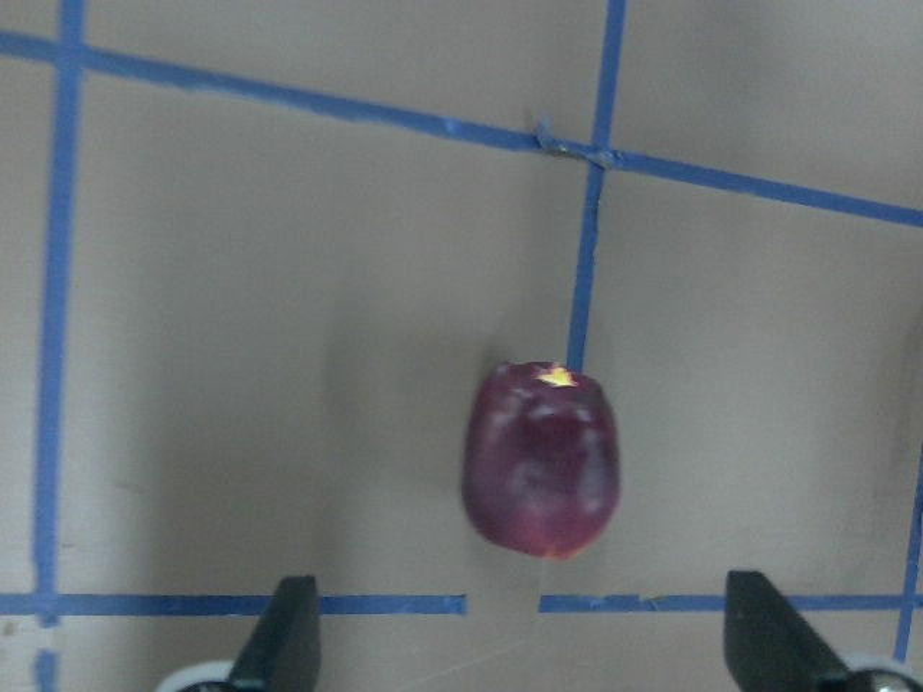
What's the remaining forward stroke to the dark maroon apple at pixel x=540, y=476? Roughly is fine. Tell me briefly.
14 centimetres ahead.
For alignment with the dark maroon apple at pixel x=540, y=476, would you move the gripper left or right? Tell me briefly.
For the dark maroon apple at pixel x=540, y=476, it's right.
